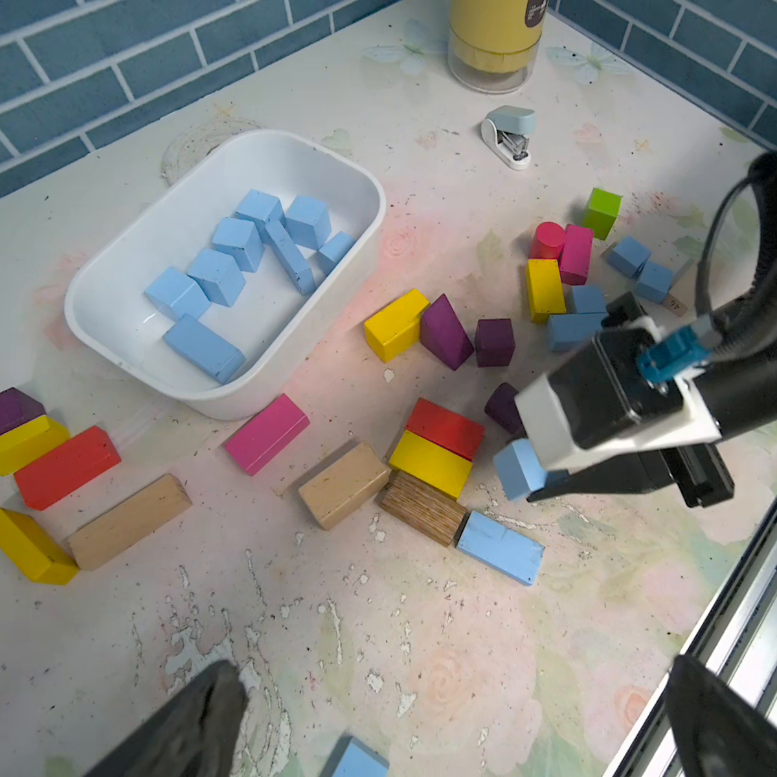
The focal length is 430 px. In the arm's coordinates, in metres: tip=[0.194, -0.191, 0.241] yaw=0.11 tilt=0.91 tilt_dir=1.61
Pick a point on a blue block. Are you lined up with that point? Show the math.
Blue block: at (489, 543)
Where the gripper would land if lowered straight down: (425, 642)
Offset right in the image ≈ 0.045 m
Offset up in the image ≈ 0.060 m
Image right, in the arm's axes = (cos(yaw), sin(yaw)) = (cos(0.11), sin(0.11)) = (0.994, 0.110)
Image up, in the arm's axes = (-sin(yaw), cos(yaw)) = (-0.110, 0.994)
Move = offset right × image right + offset up × image up = 0.045 × (0.994, 0.110) + 0.060 × (-0.110, 0.994) = (0.038, 0.065) m
Target = tip + move = (0.194, -0.191) + (0.038, 0.065) = (0.232, -0.126) m
Length of the move = √(0.038² + 0.065²) = 0.075 m
Lined up (within 0.02 m)? 0.075 ≥ 0.02, so no
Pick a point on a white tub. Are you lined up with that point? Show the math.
White tub: at (281, 173)
Where the gripper would land if lowered straight down: (425, 642)
Offset right in the image ≈ -0.144 m
Offset up in the image ≈ 0.375 m
Image right, in the arm's axes = (cos(yaw), sin(yaw)) = (cos(0.11), sin(0.11)) = (0.994, 0.110)
Image up, in the arm's axes = (-sin(yaw), cos(yaw)) = (-0.110, 0.994)
Move = offset right × image right + offset up × image up = -0.144 × (0.994, 0.110) + 0.375 × (-0.110, 0.994) = (-0.184, 0.357) m
Target = tip + move = (0.194, -0.191) + (-0.184, 0.357) = (0.010, 0.166) m
Length of the move = √((-0.184)² + 0.357²) = 0.402 m
Lined up (within 0.02 m)? 0.402 ≥ 0.02, so no
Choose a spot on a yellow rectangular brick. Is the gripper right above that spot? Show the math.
Yellow rectangular brick: at (19, 535)
Where the gripper would land if lowered straight down: (425, 642)
Offset right in the image ≈ -0.271 m
Offset up in the image ≈ 0.063 m
Image right, in the arm's axes = (cos(yaw), sin(yaw)) = (cos(0.11), sin(0.11)) = (0.994, 0.110)
Image up, in the arm's axes = (-sin(yaw), cos(yaw)) = (-0.110, 0.994)
Move = offset right × image right + offset up × image up = -0.271 × (0.994, 0.110) + 0.063 × (-0.110, 0.994) = (-0.276, 0.033) m
Target = tip + move = (0.194, -0.191) + (-0.276, 0.033) = (-0.082, -0.158) m
Length of the move = √((-0.276)² + 0.033²) = 0.278 m
Lined up (within 0.02 m)? 0.278 ≥ 0.02, so no
